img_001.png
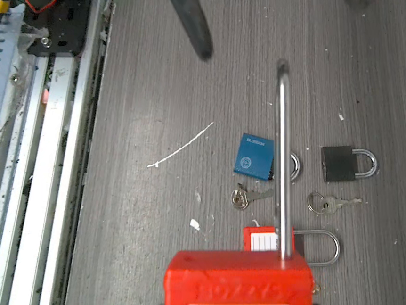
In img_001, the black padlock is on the right.
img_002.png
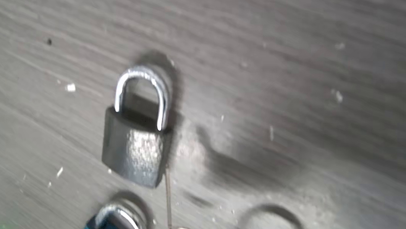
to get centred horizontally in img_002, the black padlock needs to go right.
